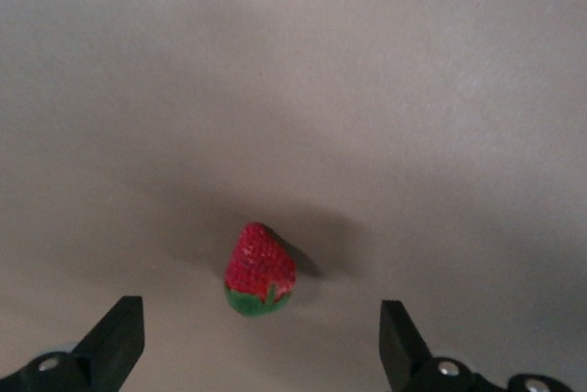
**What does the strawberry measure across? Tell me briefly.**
To fit around the strawberry, the fingers should spread 2.9 cm.

